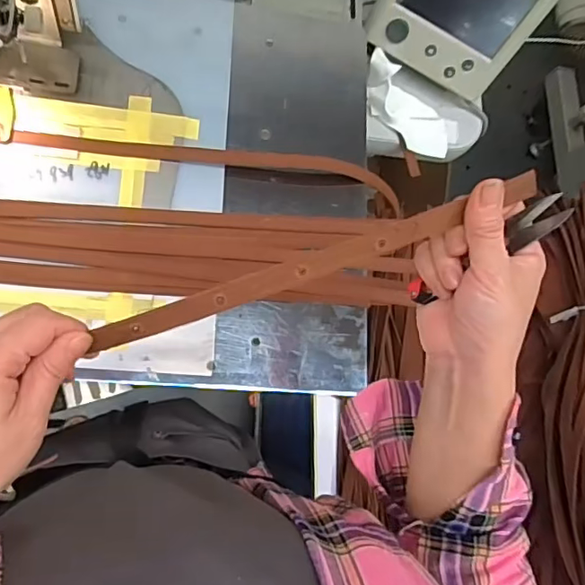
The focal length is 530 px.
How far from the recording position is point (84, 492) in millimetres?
307

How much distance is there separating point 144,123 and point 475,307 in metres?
0.42

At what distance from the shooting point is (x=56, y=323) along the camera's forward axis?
10.78 inches

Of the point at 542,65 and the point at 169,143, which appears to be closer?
the point at 169,143

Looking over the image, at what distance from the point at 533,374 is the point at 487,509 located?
720 millimetres

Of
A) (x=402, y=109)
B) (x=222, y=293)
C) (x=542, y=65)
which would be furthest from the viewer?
(x=542, y=65)

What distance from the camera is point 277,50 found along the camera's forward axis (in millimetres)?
644

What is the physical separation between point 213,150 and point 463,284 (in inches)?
14.37

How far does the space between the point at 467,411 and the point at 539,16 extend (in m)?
0.62

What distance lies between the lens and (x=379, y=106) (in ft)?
2.60

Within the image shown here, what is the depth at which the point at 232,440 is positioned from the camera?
1.781 feet

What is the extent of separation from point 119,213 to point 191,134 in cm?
12.1

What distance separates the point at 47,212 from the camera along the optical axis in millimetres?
538

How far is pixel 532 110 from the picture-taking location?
6.079 ft

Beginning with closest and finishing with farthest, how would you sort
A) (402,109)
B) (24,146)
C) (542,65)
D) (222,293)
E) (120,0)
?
(222,293)
(24,146)
(120,0)
(402,109)
(542,65)

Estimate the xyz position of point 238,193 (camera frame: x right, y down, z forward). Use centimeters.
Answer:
(-6.2, -11.1, 59.0)

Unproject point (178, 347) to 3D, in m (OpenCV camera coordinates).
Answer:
(-0.117, 0.057, 0.534)

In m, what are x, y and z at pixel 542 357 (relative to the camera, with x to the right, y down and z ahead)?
(0.439, 0.115, 0.971)

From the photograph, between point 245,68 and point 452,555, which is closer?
point 452,555

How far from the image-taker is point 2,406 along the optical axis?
0.797 feet

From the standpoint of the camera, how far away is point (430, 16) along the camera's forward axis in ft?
2.43

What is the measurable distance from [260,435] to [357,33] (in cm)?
95.9
